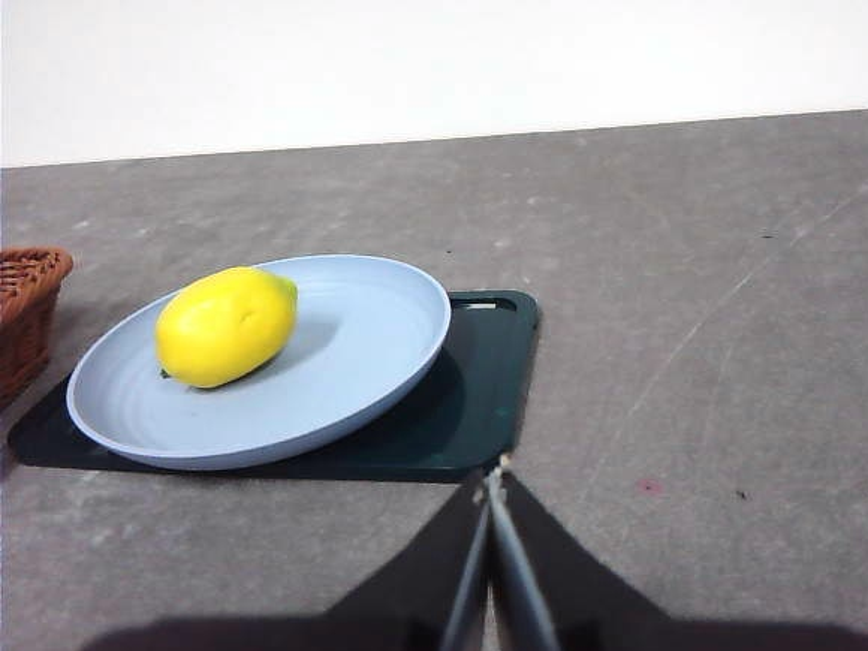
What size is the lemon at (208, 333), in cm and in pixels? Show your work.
Actual size ≈ 7.7 cm
Edge pixels: (158, 358), (295, 290)
Apparent size = √((295 − 158)² + (358 − 290)²) = 153 px
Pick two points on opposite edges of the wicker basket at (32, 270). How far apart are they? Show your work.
Actual size ≈ 7.9 cm
Edge pixels: (36, 247), (36, 376)
Apparent size = 376 − 247 = 129 px
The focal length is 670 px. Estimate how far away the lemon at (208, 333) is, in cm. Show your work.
Distance from the camera = focal length × actual size ÷ apparent size = 670 × 7.7 ÷ 153 = 33.7 cm
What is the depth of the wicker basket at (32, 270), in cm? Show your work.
Distance from the camera = focal length × actual size ÷ apparent size = 670 × 7.9 ÷ 129 = 41.0 cm
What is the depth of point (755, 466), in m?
0.290
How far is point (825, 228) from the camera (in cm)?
46.5
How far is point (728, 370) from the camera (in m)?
0.348
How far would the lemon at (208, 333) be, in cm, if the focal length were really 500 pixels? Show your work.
Distance from the camera = focal length × actual size ÷ apparent size = 500 × 7.7 ÷ 153 = 25.2 cm
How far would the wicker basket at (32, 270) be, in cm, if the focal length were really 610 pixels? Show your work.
Distance from the camera = focal length × actual size ÷ apparent size = 610 × 7.9 ÷ 129 = 37.4 cm
